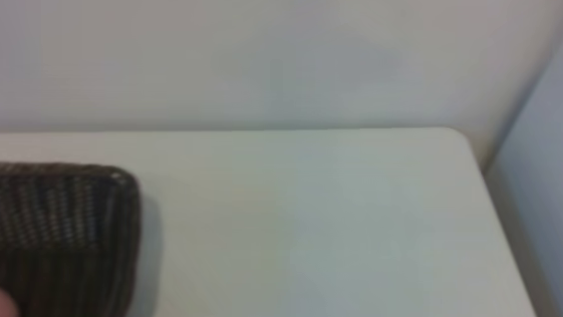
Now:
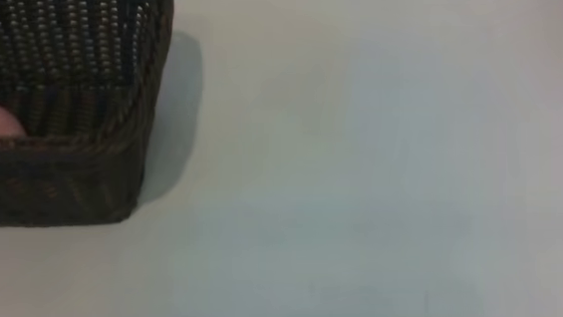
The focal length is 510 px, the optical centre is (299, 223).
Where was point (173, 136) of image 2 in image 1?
[141, 292]
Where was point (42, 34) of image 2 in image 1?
[26, 215]
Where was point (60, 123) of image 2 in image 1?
[43, 289]
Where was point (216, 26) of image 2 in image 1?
[173, 184]
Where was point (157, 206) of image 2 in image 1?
out of view
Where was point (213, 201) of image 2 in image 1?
out of view
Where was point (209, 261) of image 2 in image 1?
out of view
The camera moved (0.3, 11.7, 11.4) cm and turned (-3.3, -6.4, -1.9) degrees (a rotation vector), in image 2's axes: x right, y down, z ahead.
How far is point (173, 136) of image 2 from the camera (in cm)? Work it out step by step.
Same point in image 1: (141, 292)
Lens distortion: small
With the camera's turn undone = (141, 292) rotated by (3.3, 6.4, 1.9) degrees = (201, 257)
Parallax in y = 257 - 136 = 121 px
Pixels from centre = 257 - 223 = 34 px
Depth = (focal length · move down - pixels from centre · move ahead) / parallax = (510 · 11.7 - 34 · 11.4) / 121 = (5967 - 387.6) / 121 = 5579.4 / 121 = 46.1 cm
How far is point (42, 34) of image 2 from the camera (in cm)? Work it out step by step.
Same point in image 1: (26, 215)
Lens distortion: small
With the camera's turn undone = (26, 215) rotated by (3.3, 6.4, 1.9) degrees = (96, 179)
Parallax in y = 179 - 34 = 145 px
Pixels from centre = 179 - 223 = -44 px
Depth = (focal length · move down - pixels from centre · move ahead) / parallax = (510 · 11.7 - (-44) · 11.4) / 145 = (5967 - (-501.6)) / 145 = 6468.6 / 145 = 44.6 cm
